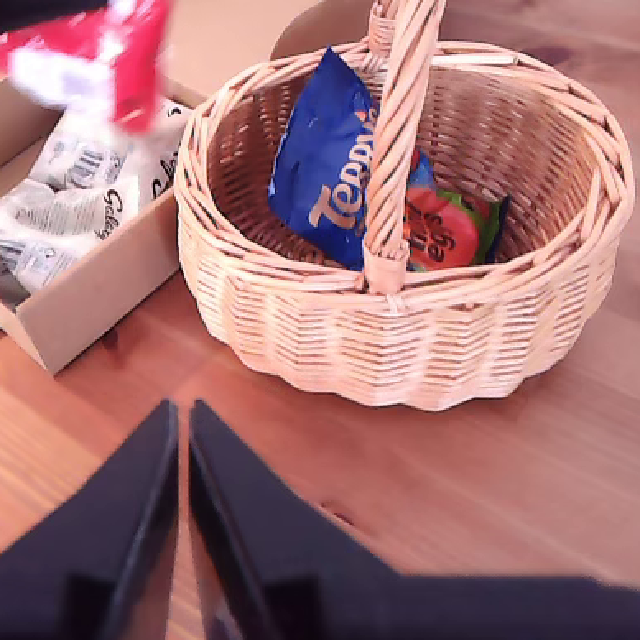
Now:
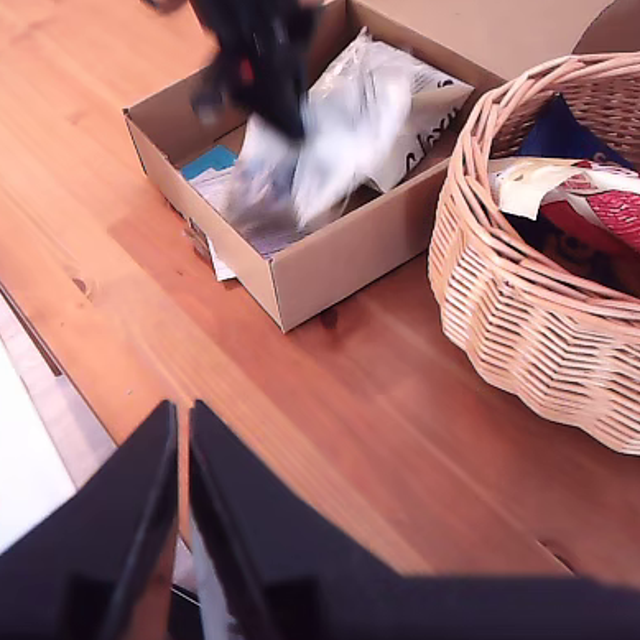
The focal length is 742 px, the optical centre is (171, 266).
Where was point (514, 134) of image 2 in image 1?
[233, 140]
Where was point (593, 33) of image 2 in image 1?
[284, 40]
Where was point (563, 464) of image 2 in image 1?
[329, 428]
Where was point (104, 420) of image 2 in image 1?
out of view
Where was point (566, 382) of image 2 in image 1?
[309, 355]
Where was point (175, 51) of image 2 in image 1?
out of view
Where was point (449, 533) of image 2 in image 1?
hidden
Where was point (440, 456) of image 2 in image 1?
hidden
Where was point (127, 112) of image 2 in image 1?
out of view
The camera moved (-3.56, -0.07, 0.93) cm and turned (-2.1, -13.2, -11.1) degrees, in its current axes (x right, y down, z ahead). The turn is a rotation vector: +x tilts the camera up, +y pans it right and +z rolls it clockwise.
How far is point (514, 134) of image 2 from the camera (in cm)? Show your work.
Same point in image 1: (233, 140)
Lens distortion: small
With the camera's turn undone = (233, 140) rotated by (2.1, 13.2, 11.1) degrees = (440, 137)
Disparity in x = 440 − 514 = -74 px
Pixels from centre = 440 − 171 = 269 px
Depth = (focal length × move right − pixels from centre × move ahead) / disparity = (742 × (-3.56) − 269 × 0.93) / (-74) = (-2641.52 − 250.17) / (-74) = -2891.69 / (-74) = 39.1 cm
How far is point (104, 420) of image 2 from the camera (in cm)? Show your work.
Same point in image 1: out of view, so can't triangulate
Estimated depth ≈ 45.4 cm
